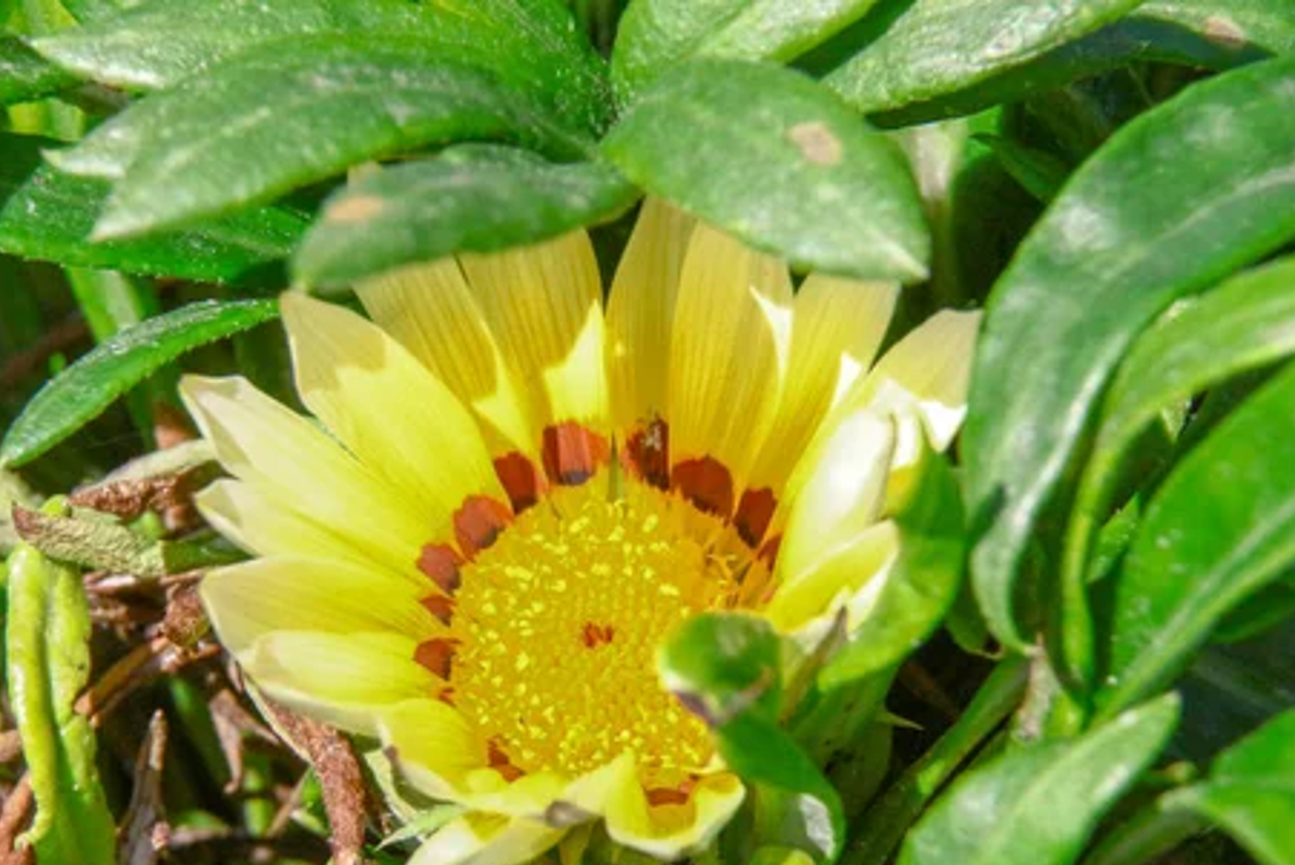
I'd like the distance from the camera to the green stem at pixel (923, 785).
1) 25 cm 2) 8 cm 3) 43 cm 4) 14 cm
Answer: 1) 25 cm
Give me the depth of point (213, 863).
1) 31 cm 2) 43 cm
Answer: 1) 31 cm
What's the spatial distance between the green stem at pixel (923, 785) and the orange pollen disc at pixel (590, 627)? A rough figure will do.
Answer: 3 cm.
